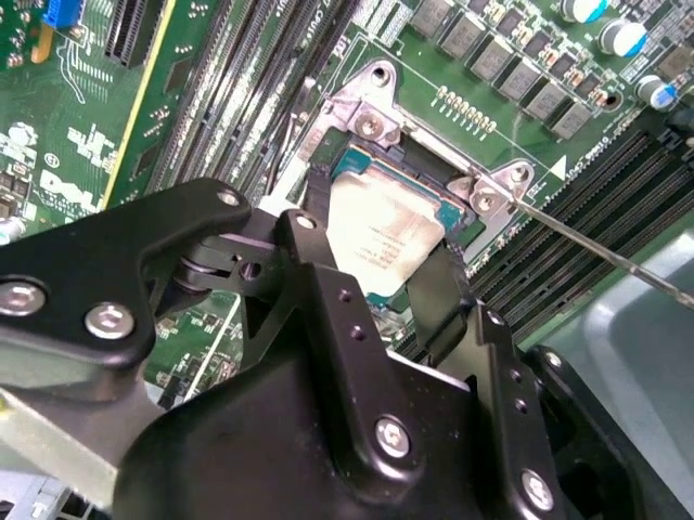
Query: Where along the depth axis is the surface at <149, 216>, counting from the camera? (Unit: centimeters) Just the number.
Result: 8.4
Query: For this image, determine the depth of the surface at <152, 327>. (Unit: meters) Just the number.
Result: 0.065
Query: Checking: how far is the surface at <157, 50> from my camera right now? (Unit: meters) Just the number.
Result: 0.097
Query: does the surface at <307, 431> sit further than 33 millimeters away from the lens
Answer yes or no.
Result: Yes
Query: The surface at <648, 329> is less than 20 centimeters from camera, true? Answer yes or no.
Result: Yes
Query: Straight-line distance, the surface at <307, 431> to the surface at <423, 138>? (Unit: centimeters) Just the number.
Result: 10.0
